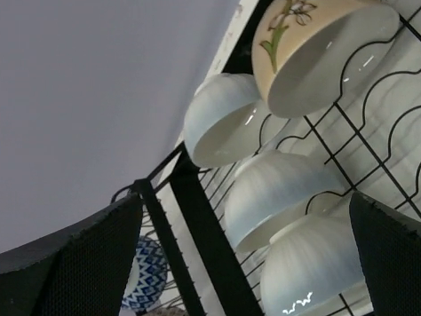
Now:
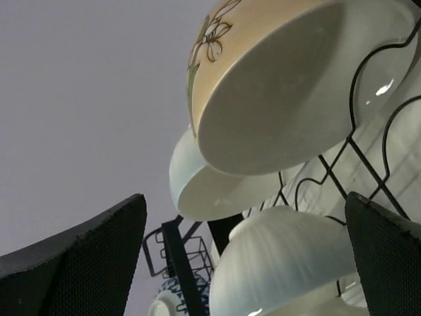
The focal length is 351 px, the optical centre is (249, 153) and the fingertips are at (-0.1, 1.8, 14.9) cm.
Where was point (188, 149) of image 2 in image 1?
[215, 98]
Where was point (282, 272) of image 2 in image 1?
[283, 191]
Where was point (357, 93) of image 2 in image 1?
[346, 73]
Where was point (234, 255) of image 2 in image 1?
[245, 183]
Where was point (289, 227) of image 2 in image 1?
[285, 162]
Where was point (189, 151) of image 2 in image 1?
[216, 100]
